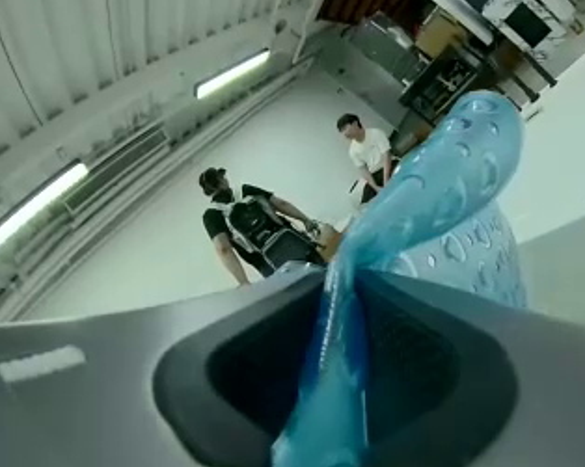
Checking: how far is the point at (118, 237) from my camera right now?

3.24 m

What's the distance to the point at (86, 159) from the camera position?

2.41 m

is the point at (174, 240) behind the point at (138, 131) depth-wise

yes

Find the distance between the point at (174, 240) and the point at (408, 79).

3.71 m

